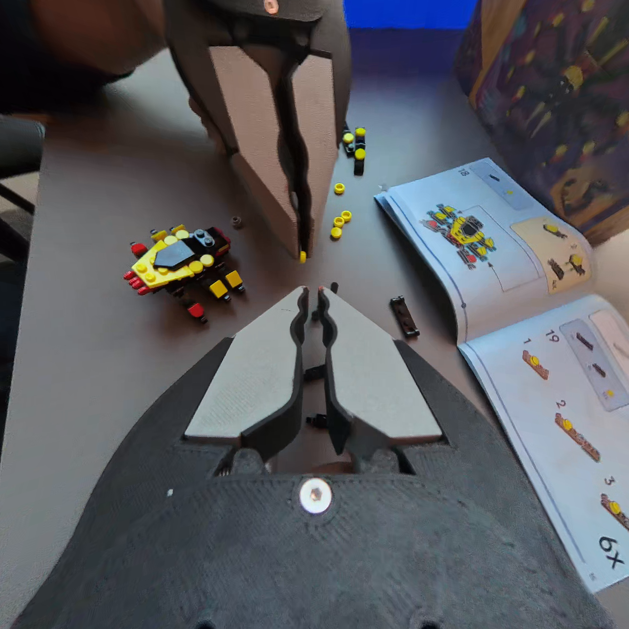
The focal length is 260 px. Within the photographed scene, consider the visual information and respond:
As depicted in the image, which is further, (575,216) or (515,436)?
(575,216)

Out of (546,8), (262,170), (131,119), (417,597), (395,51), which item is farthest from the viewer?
(395,51)

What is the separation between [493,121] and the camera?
0.705ft

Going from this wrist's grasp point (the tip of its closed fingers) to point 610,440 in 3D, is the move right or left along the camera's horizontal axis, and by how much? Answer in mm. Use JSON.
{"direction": "right", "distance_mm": 170}

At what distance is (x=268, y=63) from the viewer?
0.140 m

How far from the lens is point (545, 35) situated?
16.4 centimetres

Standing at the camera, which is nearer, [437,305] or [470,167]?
[437,305]

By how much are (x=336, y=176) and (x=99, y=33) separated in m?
0.182

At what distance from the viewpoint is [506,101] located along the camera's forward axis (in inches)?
7.85

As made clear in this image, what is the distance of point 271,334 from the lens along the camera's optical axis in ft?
0.322

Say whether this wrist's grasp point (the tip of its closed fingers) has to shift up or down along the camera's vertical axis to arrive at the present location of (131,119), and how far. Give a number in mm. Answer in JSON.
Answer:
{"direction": "up", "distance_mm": 160}

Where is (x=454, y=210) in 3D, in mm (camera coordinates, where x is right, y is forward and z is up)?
(100, 190, 75)

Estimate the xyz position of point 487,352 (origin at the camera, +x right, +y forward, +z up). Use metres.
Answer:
(0.108, 0.165, -0.024)

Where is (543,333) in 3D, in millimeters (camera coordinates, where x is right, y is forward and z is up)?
(145, 167, -12)

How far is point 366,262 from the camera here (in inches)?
7.50

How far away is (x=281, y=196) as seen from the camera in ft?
0.472

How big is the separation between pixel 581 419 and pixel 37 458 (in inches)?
12.60

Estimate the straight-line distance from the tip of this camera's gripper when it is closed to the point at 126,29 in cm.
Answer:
21.5

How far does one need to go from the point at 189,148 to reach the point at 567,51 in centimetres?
26.6

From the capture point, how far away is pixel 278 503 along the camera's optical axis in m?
0.049

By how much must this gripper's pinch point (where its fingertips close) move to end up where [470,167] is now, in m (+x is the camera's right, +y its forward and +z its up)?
(0.125, 0.057, 0.103)

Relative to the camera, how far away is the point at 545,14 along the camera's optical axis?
0.162 metres

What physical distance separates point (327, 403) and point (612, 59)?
0.749 ft

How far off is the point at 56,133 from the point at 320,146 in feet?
0.838

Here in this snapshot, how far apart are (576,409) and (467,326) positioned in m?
0.077

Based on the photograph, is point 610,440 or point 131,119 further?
point 131,119

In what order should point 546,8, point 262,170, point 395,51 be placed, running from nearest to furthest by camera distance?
point 262,170
point 546,8
point 395,51
